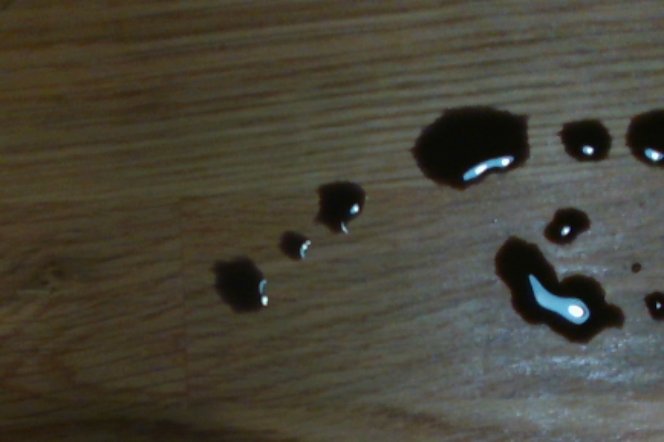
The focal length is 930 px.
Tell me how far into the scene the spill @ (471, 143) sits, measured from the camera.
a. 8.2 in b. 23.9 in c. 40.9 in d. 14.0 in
a.
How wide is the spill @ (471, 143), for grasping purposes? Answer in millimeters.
17 mm
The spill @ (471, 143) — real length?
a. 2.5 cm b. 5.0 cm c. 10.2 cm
a.
